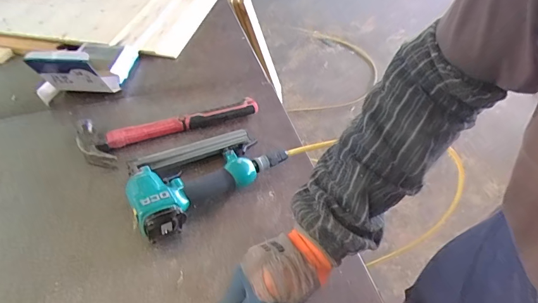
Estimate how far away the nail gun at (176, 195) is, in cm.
61.2
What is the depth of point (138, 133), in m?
0.70
